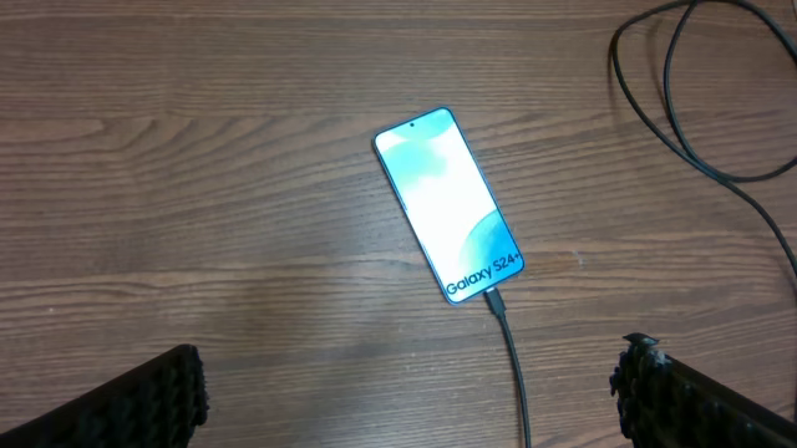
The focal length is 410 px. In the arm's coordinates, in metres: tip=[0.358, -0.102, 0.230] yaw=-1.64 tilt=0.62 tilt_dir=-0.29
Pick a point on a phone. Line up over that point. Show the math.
Phone: at (438, 181)
Where the gripper would land: (350, 309)
Offset right in the image: about 0.071 m
Offset up in the image: about 0.107 m
Image right, in the arm's axes = (cos(yaw), sin(yaw)) = (cos(-1.64), sin(-1.64)) = (-0.069, -0.998)
Image up, in the arm's axes = (-sin(yaw), cos(yaw)) = (0.998, -0.069)
Move = offset right * image right + offset up * image up = 0.071 * (-0.069, -0.998) + 0.107 * (0.998, -0.069) = (0.102, -0.078) m
Target = tip + move = (0.358, -0.102) + (0.102, -0.078) = (0.460, -0.180) m
Distance to move = sqrt(0.102^2 + (-0.078)^2) = 0.128 m
Lined up to begin with (within 0.02 m)? 0.128 >= 0.02, so no
